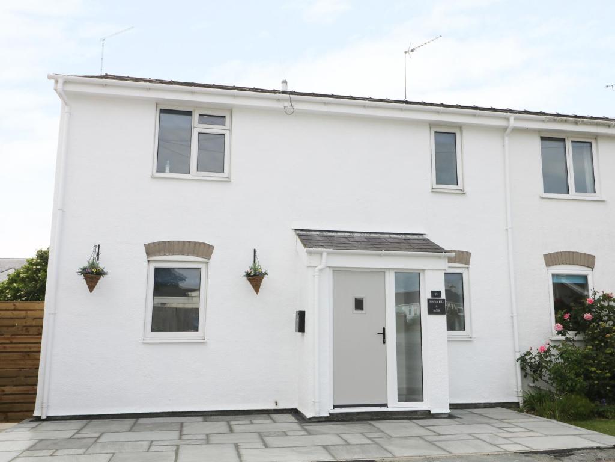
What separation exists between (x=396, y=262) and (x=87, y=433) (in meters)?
4.85

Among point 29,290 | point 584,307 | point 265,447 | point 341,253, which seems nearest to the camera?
point 265,447

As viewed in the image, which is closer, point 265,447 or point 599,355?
point 265,447

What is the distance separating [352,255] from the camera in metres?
7.73

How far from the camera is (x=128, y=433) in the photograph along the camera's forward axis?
6539 mm

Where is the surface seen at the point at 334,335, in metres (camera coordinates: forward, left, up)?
(7.62, -0.41, -1.55)

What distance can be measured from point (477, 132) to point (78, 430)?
8.06 meters

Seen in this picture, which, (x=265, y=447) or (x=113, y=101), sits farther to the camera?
(x=113, y=101)

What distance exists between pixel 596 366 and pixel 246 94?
23.7 ft

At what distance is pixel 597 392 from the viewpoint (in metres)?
8.40

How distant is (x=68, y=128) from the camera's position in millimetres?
8000

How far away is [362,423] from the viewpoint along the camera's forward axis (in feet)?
23.8

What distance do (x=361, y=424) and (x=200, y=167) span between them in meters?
4.70

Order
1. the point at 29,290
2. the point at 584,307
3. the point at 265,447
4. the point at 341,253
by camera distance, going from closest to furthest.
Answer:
the point at 265,447
the point at 341,253
the point at 584,307
the point at 29,290

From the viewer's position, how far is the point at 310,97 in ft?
28.3

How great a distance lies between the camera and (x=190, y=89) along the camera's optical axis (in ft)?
26.9

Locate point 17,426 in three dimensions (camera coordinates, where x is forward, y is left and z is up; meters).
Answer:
(6.88, 3.88, -2.61)

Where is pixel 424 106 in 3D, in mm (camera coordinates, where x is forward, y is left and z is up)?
(9016, -2047, 2174)

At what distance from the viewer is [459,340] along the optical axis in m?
8.77

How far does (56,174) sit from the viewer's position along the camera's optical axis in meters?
7.88

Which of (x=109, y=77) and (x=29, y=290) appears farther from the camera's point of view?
(x=29, y=290)

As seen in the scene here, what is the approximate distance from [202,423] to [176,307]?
182cm

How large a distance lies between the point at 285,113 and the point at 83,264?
4.05 m
